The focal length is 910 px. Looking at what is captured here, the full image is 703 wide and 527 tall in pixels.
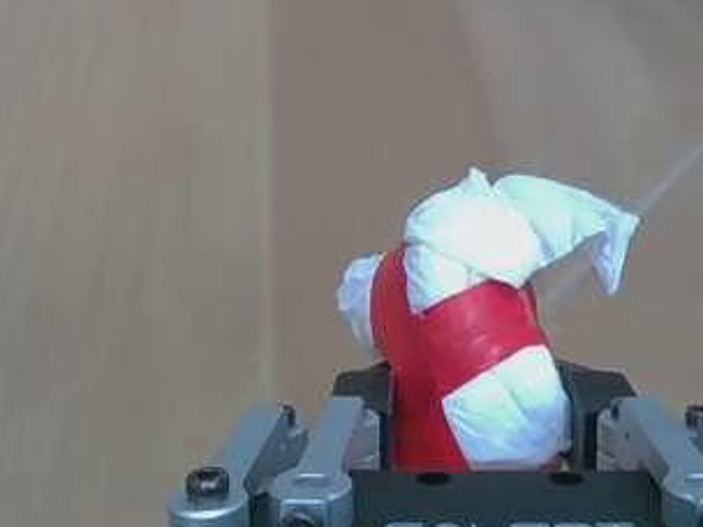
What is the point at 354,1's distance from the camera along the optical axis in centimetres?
55.5

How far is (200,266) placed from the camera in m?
0.367

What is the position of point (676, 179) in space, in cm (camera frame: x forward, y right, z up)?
(53.8, 19.9, 5.2)

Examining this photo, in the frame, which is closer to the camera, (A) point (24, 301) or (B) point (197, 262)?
(A) point (24, 301)

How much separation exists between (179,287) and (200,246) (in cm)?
2.5

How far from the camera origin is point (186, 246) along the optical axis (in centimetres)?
37.1

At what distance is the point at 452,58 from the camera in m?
0.546

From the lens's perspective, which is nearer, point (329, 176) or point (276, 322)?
point (276, 322)

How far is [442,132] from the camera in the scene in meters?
0.488

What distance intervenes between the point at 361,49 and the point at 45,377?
0.282 m

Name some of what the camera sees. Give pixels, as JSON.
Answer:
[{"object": "red-and-white wrapper", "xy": [479, 320]}]

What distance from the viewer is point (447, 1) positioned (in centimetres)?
59.8

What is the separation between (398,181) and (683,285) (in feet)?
0.525

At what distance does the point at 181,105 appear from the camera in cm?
43.0

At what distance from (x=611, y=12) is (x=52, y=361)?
1.716 feet

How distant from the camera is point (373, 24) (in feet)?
1.780

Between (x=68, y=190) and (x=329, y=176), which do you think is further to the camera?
(x=329, y=176)

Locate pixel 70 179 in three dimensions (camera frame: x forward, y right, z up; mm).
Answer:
(376, -113, 35)
